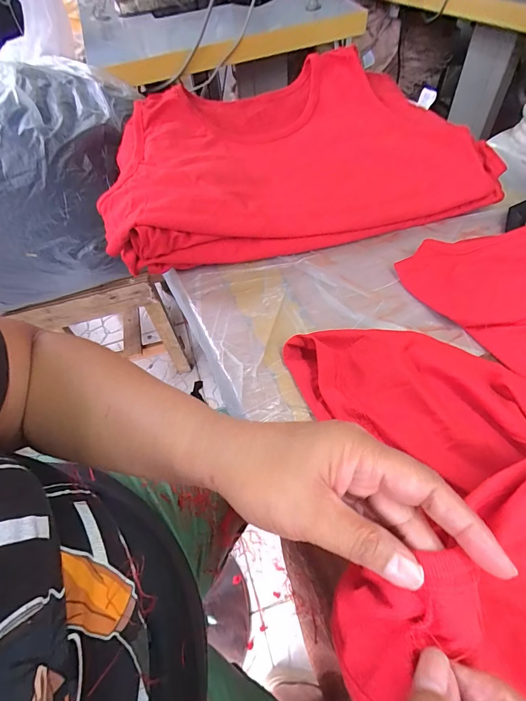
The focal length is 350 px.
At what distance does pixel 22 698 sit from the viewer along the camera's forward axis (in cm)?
14.2

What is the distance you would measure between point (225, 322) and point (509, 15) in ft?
2.942

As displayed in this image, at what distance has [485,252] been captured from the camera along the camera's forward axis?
396mm

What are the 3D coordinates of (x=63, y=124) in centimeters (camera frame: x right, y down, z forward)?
(-30.3, -34.3, 53.6)

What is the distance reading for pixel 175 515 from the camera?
1.284 ft

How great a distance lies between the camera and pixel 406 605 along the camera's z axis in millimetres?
158

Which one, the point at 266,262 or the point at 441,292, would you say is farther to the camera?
the point at 266,262

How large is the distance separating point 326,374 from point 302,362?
0.106ft

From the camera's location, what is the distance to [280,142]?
1.865 feet

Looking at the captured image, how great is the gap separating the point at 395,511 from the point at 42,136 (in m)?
0.647

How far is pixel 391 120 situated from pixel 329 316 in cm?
36.2

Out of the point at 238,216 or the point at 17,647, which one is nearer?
the point at 17,647

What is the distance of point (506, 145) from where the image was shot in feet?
1.909

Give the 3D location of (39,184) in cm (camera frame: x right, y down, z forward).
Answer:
(-34.6, -25.7, 54.6)

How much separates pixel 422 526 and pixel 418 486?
0.024 metres

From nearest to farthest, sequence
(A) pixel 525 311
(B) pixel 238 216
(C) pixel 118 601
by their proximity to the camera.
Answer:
(C) pixel 118 601 → (A) pixel 525 311 → (B) pixel 238 216

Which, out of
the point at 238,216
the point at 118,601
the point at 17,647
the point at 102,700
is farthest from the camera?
the point at 238,216

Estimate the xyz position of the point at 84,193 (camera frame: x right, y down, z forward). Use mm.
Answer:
(-294, -259, 581)

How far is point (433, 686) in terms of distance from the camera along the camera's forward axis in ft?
0.442

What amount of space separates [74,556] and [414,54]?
1435 millimetres

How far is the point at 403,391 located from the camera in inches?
12.28

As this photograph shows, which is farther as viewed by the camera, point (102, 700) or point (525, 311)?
point (525, 311)

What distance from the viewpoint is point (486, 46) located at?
2.550 ft
